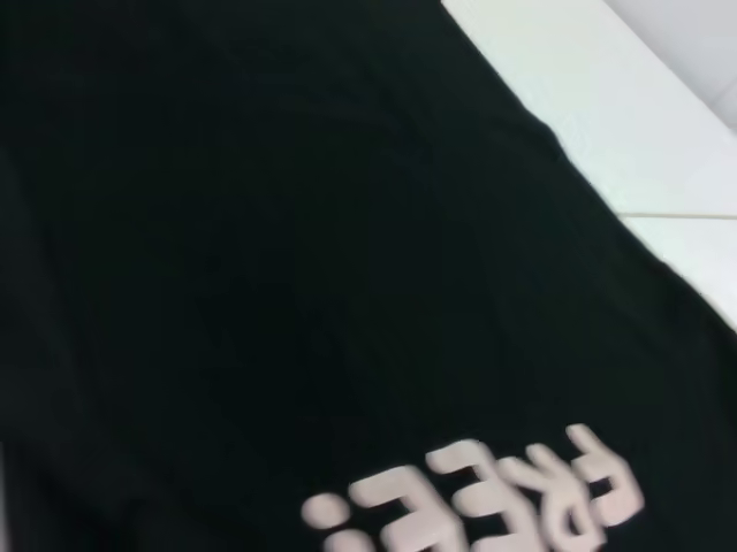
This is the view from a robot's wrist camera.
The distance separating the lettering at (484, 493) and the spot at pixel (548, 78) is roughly 48 cm.
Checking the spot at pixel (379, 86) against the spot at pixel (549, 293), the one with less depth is the spot at pixel (549, 293).
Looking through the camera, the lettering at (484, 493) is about 29 cm away.
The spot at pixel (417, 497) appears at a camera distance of 27 cm.
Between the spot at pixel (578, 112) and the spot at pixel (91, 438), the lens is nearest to the spot at pixel (91, 438).
